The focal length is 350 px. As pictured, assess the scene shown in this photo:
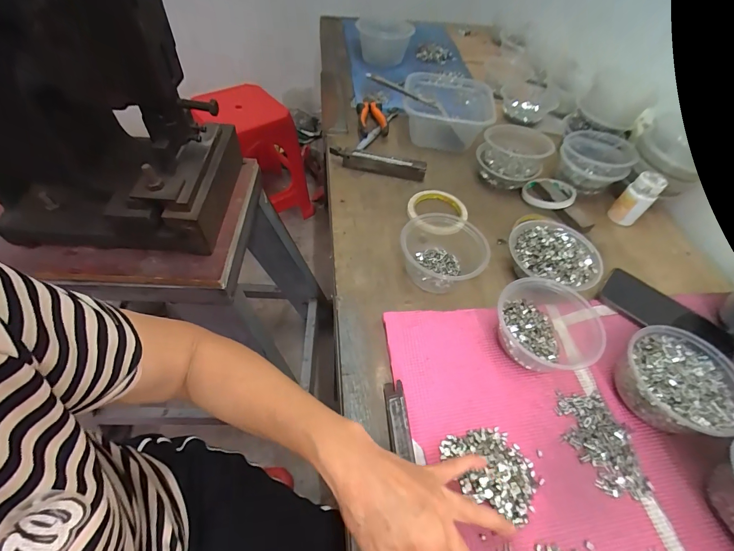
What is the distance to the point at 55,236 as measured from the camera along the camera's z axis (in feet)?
1.65

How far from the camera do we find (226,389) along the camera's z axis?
0.32m

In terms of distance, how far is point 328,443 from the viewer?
0.934 feet

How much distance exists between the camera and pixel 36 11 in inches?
12.27

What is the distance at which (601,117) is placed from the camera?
63.9cm

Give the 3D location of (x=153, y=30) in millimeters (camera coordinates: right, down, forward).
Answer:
(-244, -280, 399)

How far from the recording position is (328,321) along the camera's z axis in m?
1.19

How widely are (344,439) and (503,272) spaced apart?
352 millimetres

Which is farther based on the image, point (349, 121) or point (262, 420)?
point (349, 121)

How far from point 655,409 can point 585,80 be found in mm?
786

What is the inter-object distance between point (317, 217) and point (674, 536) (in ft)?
4.54

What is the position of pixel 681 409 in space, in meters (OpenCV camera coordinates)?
(0.310, 0.132, 0.343)

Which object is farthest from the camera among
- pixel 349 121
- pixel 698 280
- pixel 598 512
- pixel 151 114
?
pixel 349 121

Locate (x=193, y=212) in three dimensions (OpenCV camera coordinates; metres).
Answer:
(-0.240, -0.087, 0.481)

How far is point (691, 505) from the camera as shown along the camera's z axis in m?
0.34

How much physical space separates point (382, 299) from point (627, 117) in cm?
57.2

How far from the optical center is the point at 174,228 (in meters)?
0.49

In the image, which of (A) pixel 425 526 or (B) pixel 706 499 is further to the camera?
(B) pixel 706 499

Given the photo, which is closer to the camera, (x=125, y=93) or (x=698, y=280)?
(x=125, y=93)

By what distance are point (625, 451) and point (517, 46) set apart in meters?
1.05

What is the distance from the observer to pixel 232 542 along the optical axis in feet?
1.56

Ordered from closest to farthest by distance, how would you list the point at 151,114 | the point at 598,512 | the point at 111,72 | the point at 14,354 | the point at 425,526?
the point at 14,354 < the point at 425,526 < the point at 598,512 < the point at 111,72 < the point at 151,114

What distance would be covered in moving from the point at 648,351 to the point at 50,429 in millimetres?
528
